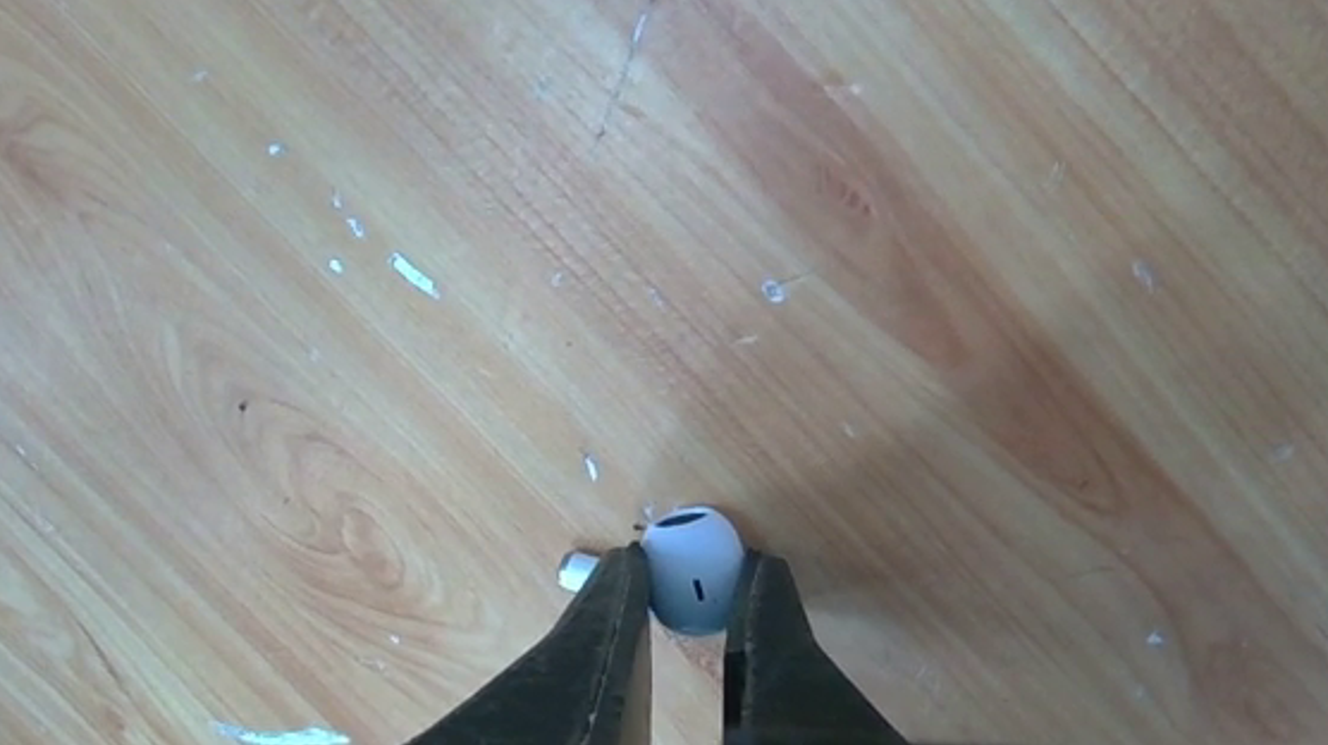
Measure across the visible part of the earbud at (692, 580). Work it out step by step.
Physical span ≈ 1.9 cm
Edges: (692, 507), (692, 633)
Span in pixels = 633 − 507 = 126 px
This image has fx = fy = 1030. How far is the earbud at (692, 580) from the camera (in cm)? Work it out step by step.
Distance = focal length × physical span ÷ span in pixels = 1030 × 1.9 ÷ 126 = 15.5 cm
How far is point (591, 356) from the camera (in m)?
0.146
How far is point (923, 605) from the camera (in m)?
0.147
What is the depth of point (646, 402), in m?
0.147
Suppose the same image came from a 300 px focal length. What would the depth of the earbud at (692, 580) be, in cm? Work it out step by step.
Distance = focal length × physical span ÷ span in pixels = 300 × 1.9 ÷ 126 = 4.5 cm
